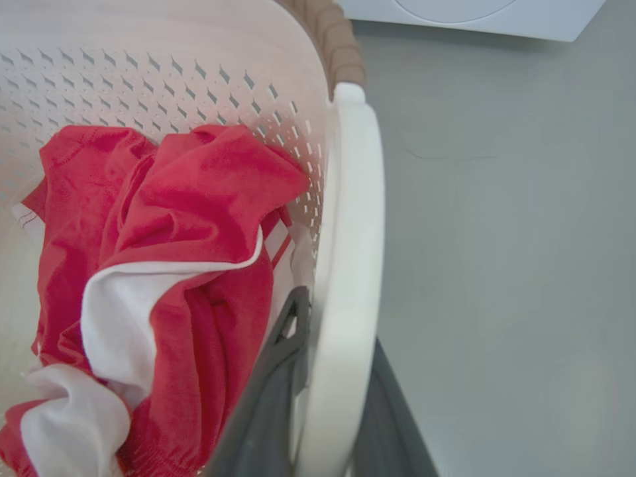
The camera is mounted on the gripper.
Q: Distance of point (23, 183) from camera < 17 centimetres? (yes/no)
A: No.
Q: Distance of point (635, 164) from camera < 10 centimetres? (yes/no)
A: No.
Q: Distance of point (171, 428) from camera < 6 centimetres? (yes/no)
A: No.
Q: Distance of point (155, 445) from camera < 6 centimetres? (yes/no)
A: No.
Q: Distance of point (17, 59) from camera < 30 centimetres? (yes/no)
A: Yes.
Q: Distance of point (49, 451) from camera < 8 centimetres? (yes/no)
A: No.
